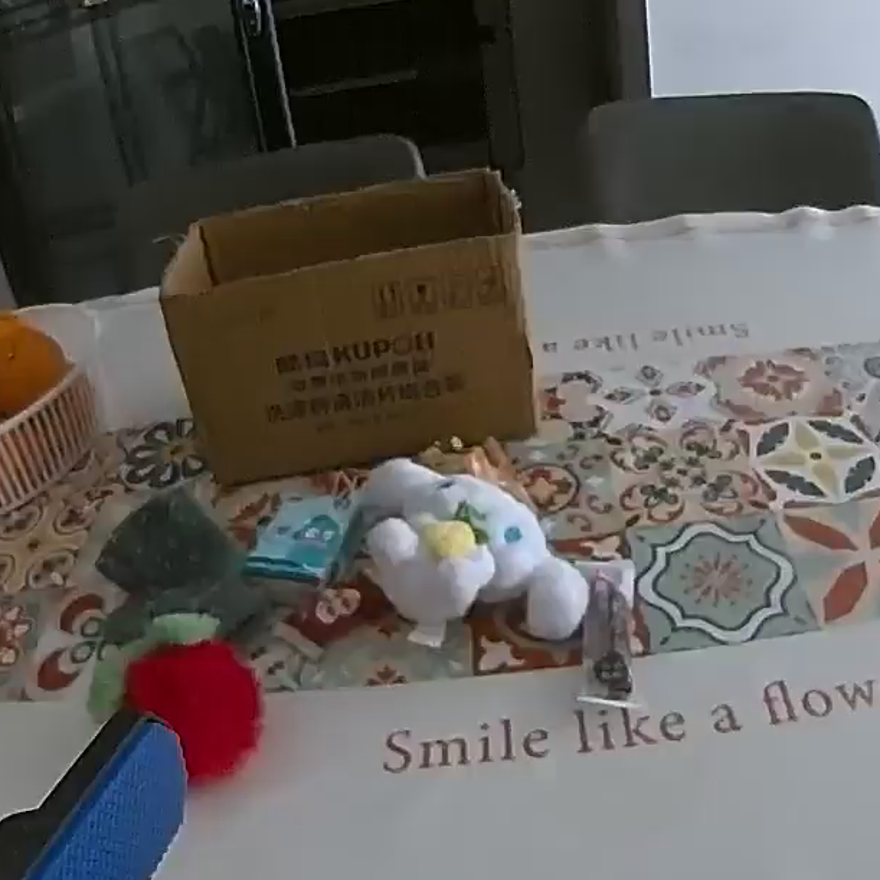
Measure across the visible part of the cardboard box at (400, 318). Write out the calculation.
Physical size ≈ 22.5 cm
Opposite edges: (176, 359), (522, 297)
Size in the image = √((522 - 176)² + (359 - 297)²) = 352 px
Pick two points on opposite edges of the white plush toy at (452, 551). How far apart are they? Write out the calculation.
Physical size ≈ 9.5 cm
Opposite edges: (366, 553), (547, 549)
Size in the image = √((547 - 366)² + (553 - 549)²) = 181 px
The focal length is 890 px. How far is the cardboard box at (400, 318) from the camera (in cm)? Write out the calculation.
Depth = focal length × physical size / size in the image = 890 × 22.5 / 352 = 56.9 cm
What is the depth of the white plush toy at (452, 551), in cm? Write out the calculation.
Depth = focal length × physical size / size in the image = 890 × 9.5 / 181 = 46.7 cm
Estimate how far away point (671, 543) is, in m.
0.517
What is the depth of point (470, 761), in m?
0.404
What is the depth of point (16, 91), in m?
1.574
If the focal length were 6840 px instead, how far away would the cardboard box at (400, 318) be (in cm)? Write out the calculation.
Depth = focal length × physical size / size in the image = 6840 × 22.5 / 352 = 437.2 cm
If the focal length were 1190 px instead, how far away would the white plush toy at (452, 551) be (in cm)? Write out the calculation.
Depth = focal length × physical size / size in the image = 1190 × 9.5 / 181 = 62.5 cm
